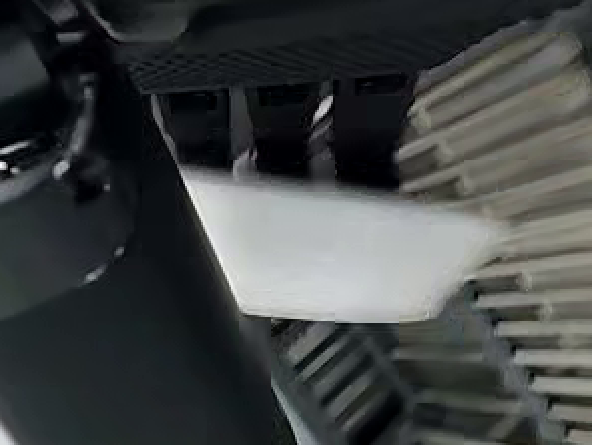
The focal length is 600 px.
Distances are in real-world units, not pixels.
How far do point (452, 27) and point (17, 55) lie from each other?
44 mm

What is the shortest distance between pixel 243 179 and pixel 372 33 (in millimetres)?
61

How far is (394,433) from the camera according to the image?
33.3 centimetres

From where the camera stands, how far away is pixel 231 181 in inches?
4.94

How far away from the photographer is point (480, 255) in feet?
0.473

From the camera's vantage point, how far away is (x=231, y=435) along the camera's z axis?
61mm

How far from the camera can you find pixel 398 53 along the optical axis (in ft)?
0.258

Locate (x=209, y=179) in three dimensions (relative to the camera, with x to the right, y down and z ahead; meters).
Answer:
(-0.018, -0.009, 0.124)

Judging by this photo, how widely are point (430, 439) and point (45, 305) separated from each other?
31.3 centimetres

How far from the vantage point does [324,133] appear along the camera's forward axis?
13.6 centimetres

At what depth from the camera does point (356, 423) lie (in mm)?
328

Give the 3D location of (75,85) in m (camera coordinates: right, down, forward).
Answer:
(-0.019, -0.012, 0.052)

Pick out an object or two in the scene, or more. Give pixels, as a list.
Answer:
- plate (338,247)

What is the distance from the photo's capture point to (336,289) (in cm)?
13.8
